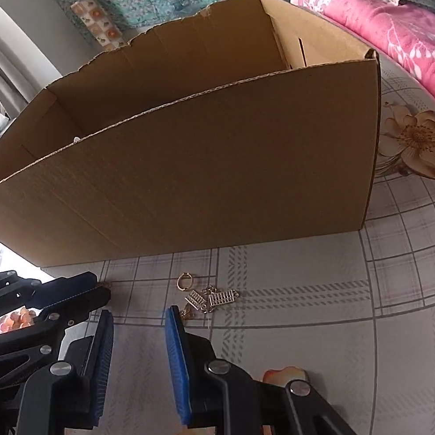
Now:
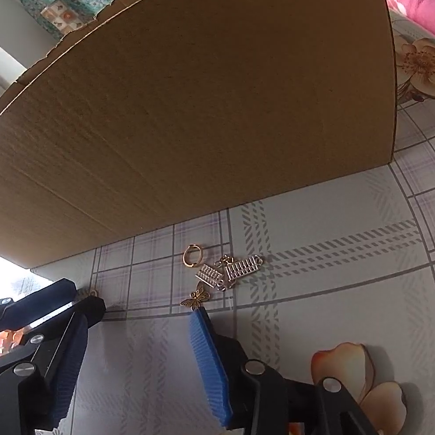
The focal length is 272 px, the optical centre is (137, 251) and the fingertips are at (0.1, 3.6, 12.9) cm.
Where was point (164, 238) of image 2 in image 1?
[163, 263]
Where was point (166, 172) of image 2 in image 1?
[179, 215]
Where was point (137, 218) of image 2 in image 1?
[145, 244]
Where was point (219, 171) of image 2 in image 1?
[219, 221]
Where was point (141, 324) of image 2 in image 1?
[136, 330]
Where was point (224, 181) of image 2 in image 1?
[220, 228]
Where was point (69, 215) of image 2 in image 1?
[92, 232]
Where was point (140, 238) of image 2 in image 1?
[143, 259]
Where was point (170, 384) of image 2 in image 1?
[154, 379]
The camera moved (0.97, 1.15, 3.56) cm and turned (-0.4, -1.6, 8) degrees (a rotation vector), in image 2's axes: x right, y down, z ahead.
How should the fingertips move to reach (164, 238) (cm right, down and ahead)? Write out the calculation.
In image 1: (163, 263)
Lens distortion: small
With the camera's turn undone = (163, 263) rotated by (0.4, 1.6, -8) degrees = (172, 257)
Parallax in y = 257 - 238 = 19 px
Pixels from centre = 257 - 251 = 6 px
Depth = (focal length · move down - pixels from centre · move ahead) / parallax = (272 · 1.15 - 6 · 3.56) / 19 = (312.8 - 21.36) / 19 = 291.44 / 19 = 15.3 cm
Right of the camera = (x - centre x) · depth / focal length = (164 - 137) · 15.3 / 272 = 1.5 cm
Down from the camera = (y - centre y) · depth / focal length = (238 - 251) · 15.3 / 272 = -0.7 cm
Offset = (right, down, depth) - fingertips = (1.5, -0.7, 15.3) - (0.1, 3.6, 12.9) = (1.4, -4.3, 2.4) cm
Would the fingertips close on that exact spot? no
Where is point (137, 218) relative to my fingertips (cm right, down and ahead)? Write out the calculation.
In image 1: (145, 244)
Lens distortion: small
With the camera's turn undone = (145, 244) rotated by (0.4, 1.6, -8) degrees = (151, 241)
Parallax in y = 241 - 218 = 23 px
Pixels from centre = 241 - 251 = -10 px
Depth = (focal length · move down - pixels from centre · move ahead) / parallax = (272 · 1.15 - (-10) · 3.56) / 23 = (312.8 - (-35.6)) / 23 = 348.4 / 23 = 15.1 cm
Right of the camera = (x - centre x) · depth / focal length = (137 - 137) · 15.1 / 272 = 0.0 cm
Down from the camera = (y - centre y) · depth / focal length = (218 - 251) · 15.1 / 272 = -1.8 cm
Offset = (right, down, depth) - fingertips = (0.0, -1.8, 15.1) - (0.1, 3.6, 12.9) = (-0.1, -5.4, 2.2) cm
Would the fingertips close on that exact spot? no
